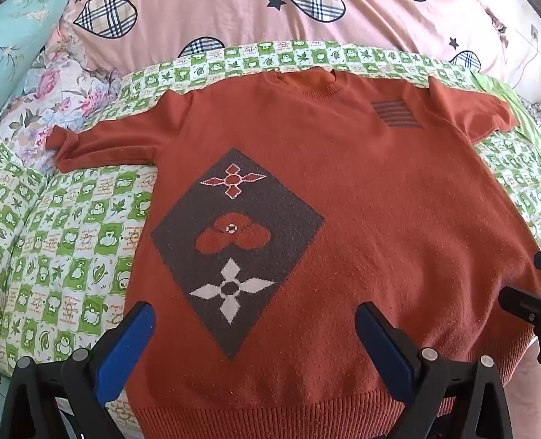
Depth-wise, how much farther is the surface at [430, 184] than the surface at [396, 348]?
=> About 19.2 cm.
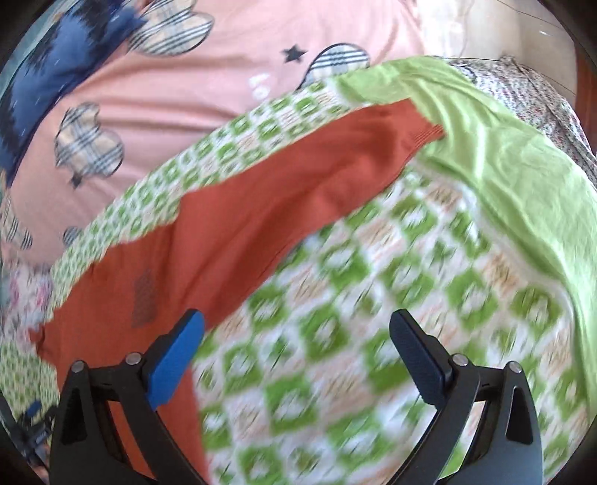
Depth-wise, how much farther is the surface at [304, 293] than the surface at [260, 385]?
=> About 4.2 cm.
